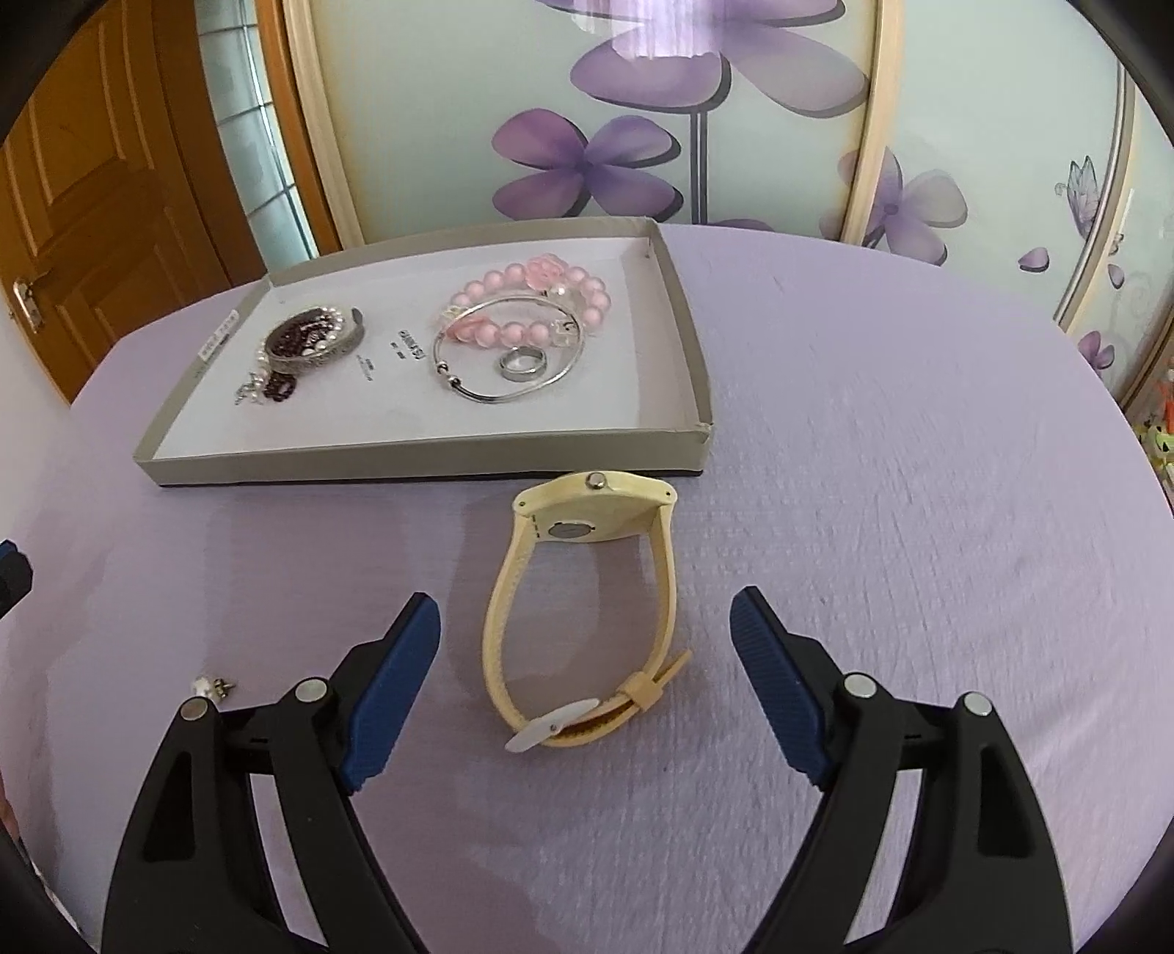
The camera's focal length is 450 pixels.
the cream-yellow watch width estimate: 5.2 centimetres
